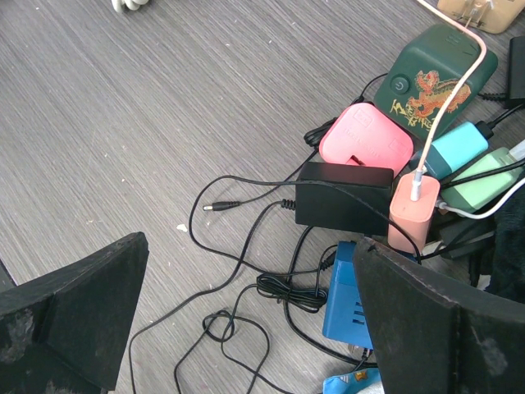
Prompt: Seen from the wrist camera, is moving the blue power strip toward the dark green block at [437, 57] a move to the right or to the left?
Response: right

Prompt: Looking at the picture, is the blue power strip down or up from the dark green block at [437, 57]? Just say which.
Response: down

